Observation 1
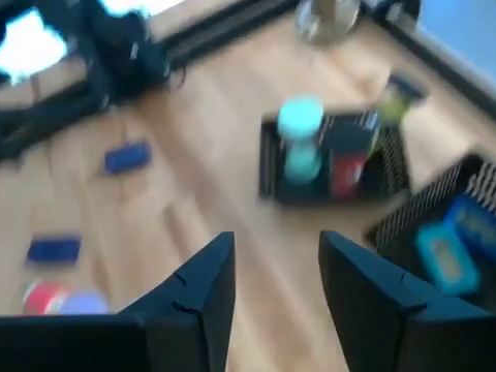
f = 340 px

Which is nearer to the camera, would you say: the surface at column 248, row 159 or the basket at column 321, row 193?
The basket at column 321, row 193.
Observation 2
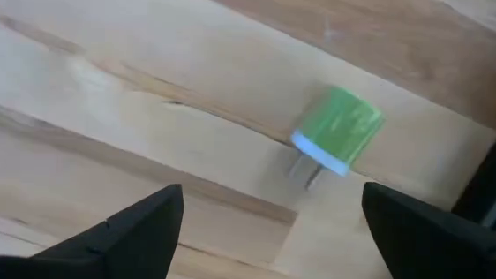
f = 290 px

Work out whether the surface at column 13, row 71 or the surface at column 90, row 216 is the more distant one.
The surface at column 90, row 216.
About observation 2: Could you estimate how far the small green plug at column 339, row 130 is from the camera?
14.0 centimeters.
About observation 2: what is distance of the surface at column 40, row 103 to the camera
15.3 centimeters.
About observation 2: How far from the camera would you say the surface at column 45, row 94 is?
15.1 centimeters.
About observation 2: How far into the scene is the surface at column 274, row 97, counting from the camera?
15.7 centimeters.
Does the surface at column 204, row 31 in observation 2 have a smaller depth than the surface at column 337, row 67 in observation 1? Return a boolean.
True
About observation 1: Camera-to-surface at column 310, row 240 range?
37.4 centimeters.
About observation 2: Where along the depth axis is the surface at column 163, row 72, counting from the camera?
15.1 centimeters.
